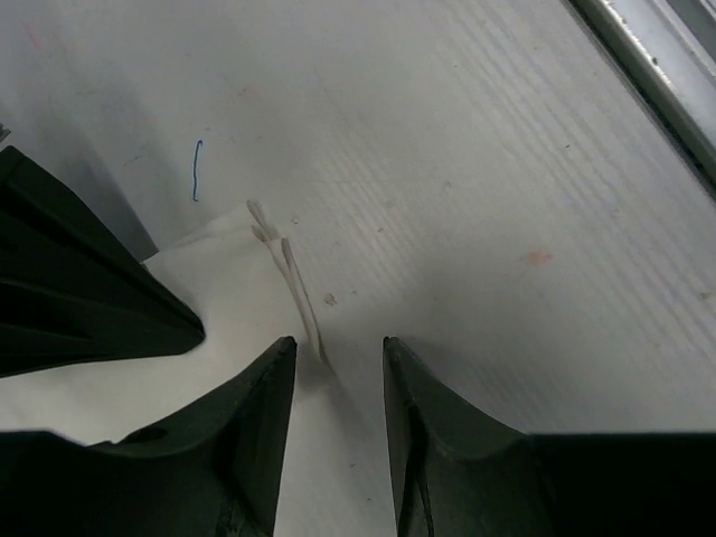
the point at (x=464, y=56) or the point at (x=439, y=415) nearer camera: the point at (x=439, y=415)
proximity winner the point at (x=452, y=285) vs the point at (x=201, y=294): the point at (x=452, y=285)
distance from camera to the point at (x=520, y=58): 135 mm
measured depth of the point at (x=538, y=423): 140 mm
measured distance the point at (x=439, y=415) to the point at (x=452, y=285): 69 mm
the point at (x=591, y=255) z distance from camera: 133 mm
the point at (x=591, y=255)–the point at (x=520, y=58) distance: 65 mm
